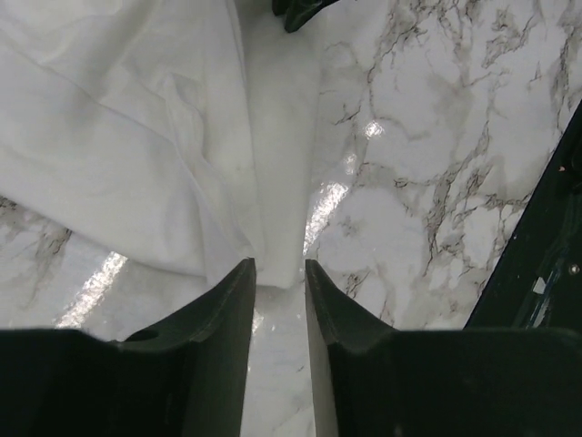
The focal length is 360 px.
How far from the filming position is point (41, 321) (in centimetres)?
21.4

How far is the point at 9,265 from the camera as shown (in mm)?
211

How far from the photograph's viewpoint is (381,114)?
295 millimetres

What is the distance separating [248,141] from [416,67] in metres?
0.170

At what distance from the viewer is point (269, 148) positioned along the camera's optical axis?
0.845ft

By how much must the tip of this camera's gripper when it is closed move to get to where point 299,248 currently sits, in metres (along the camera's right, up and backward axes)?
(0.011, 0.000, -0.113)

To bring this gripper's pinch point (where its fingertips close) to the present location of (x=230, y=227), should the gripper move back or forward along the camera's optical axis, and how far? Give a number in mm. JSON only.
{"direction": "forward", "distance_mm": 94}

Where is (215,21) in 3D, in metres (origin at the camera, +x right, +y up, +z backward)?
(-0.056, 0.143, -0.250)

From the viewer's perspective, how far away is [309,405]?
264 millimetres

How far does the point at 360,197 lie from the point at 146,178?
0.522ft

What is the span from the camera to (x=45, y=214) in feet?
0.711

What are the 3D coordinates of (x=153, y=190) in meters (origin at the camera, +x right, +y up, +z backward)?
(-0.093, 0.021, -0.236)

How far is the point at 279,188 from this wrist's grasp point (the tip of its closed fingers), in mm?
119

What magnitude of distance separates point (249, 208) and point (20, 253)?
142 millimetres

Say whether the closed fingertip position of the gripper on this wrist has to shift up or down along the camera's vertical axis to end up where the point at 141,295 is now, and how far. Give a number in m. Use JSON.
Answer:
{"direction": "down", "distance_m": 0.029}

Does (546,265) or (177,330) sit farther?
(546,265)

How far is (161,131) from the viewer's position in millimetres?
239

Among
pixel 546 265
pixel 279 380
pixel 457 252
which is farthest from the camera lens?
pixel 546 265

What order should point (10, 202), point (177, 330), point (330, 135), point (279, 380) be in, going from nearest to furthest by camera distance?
point (177, 330) → point (10, 202) → point (279, 380) → point (330, 135)

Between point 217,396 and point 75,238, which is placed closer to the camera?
point 217,396

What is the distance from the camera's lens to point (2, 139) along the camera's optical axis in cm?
21.2

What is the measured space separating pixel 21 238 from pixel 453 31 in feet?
1.240

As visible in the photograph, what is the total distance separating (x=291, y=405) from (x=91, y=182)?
0.678ft

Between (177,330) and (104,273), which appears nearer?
(177,330)

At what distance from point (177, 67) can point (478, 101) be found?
265 mm

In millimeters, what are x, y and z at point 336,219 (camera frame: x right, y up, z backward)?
(33, 2, -277)

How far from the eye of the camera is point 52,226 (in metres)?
0.219
